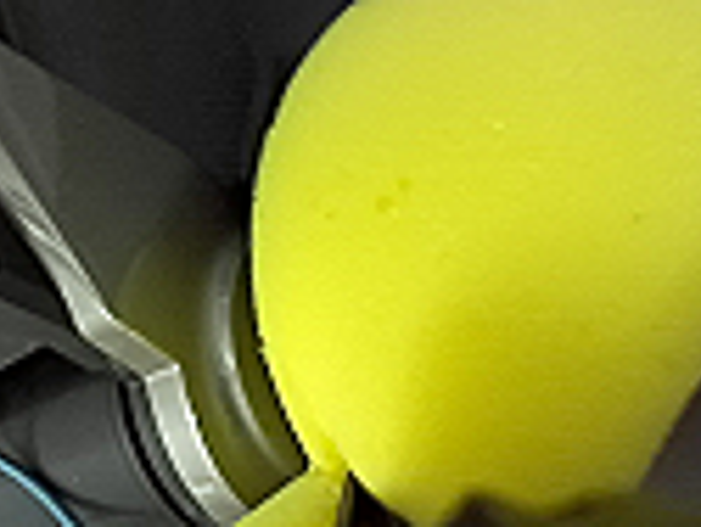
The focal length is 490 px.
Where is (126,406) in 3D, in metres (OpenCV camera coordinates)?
(-0.070, 0.045, 0.149)

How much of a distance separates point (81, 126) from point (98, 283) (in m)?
0.056

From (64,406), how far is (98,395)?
0.018 meters

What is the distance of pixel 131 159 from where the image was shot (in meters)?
0.154

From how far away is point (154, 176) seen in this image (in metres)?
0.156

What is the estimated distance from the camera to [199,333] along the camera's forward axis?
0.145m

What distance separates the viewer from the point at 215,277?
154 mm

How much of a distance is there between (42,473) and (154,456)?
0.191 feet

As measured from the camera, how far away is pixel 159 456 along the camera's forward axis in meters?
0.143

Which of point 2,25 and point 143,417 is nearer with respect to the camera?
point 143,417

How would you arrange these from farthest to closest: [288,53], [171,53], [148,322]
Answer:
[171,53]
[288,53]
[148,322]

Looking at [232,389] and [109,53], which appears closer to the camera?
[232,389]

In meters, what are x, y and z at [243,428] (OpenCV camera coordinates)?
(-0.032, 0.049, 0.144)

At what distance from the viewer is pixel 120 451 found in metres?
0.149

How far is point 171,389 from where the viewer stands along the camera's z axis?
5.40 inches

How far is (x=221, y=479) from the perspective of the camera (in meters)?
0.138

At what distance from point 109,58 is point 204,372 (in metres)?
0.249

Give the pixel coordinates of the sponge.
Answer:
[541,255]
